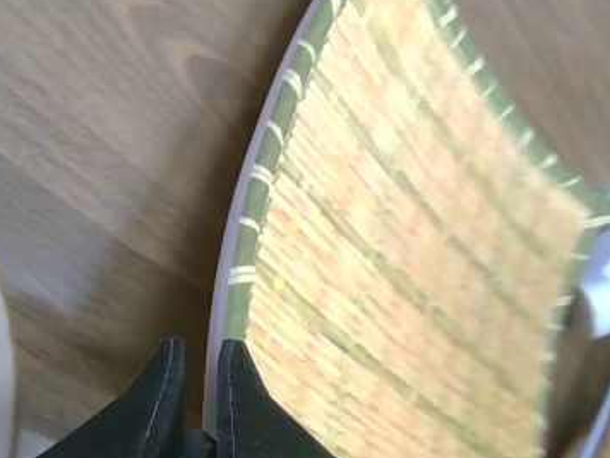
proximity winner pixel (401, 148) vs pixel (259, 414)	Pixel (259, 414)
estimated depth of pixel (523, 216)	32.2 centimeters
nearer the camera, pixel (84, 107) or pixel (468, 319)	Pixel (84, 107)
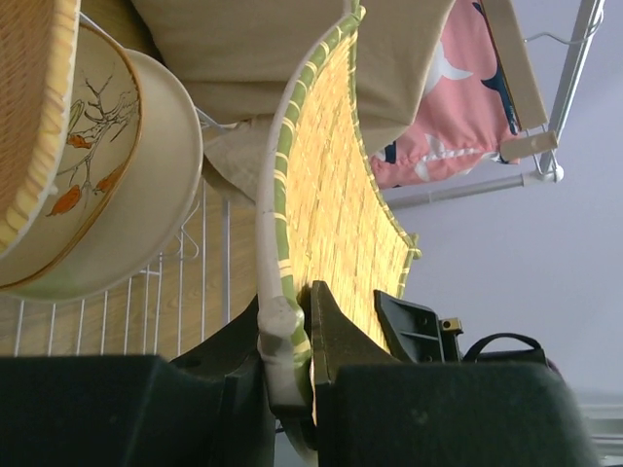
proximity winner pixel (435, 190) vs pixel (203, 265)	Pixel (203, 265)
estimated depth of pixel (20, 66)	18.8 centimeters
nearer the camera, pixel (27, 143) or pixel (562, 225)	Pixel (27, 143)
